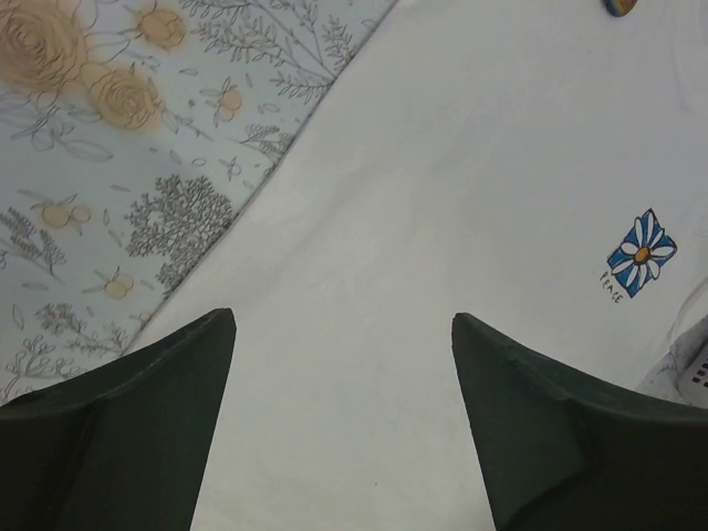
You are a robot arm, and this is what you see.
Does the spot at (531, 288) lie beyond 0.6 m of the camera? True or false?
false
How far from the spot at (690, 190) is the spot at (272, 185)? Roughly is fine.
about 0.42 m
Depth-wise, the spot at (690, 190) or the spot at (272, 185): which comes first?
the spot at (272, 185)
